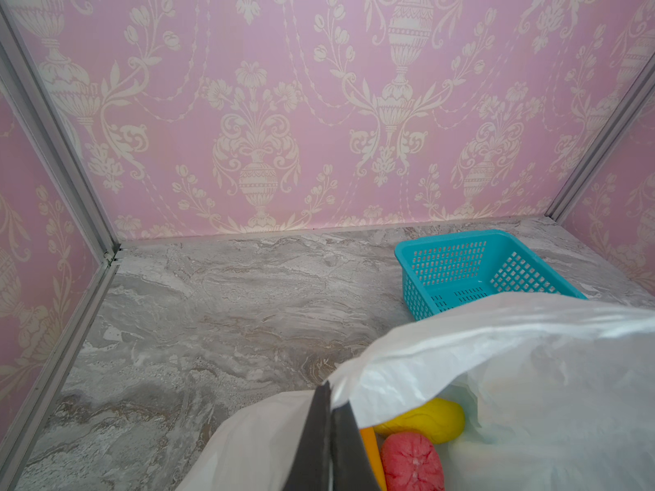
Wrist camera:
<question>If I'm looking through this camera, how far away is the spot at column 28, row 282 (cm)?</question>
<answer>42.3 centimeters.</answer>
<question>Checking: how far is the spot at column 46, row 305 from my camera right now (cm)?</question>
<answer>45.4 centimeters.</answer>
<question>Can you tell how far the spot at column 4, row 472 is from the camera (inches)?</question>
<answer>12.5 inches.</answer>
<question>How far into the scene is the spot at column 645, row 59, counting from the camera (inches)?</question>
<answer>23.6 inches.</answer>
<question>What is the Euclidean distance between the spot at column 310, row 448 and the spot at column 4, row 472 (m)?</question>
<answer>0.477 meters.</answer>
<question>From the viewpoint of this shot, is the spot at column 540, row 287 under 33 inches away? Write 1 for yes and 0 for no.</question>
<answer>1</answer>
